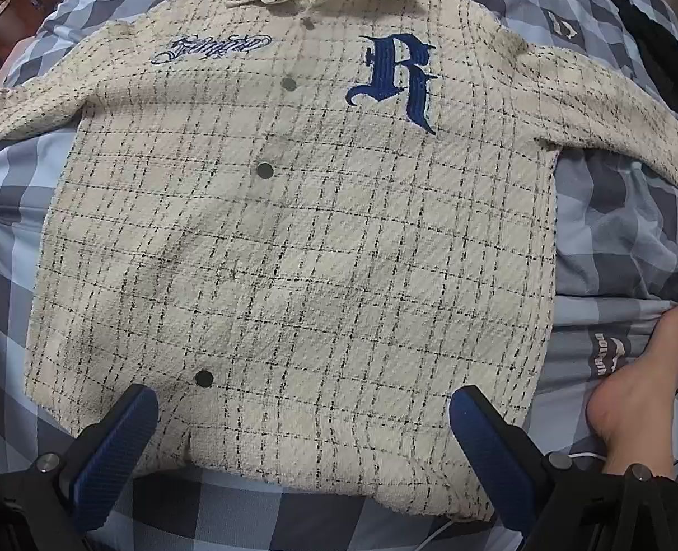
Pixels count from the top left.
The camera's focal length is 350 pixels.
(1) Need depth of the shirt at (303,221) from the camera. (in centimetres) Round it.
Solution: 27 centimeters
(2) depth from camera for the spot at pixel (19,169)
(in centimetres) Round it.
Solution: 29 centimeters
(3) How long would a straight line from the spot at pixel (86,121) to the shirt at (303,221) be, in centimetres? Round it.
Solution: 29 centimeters
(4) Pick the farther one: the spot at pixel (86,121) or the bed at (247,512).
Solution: The spot at pixel (86,121)
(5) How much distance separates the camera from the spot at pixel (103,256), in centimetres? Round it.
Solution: 27 centimeters
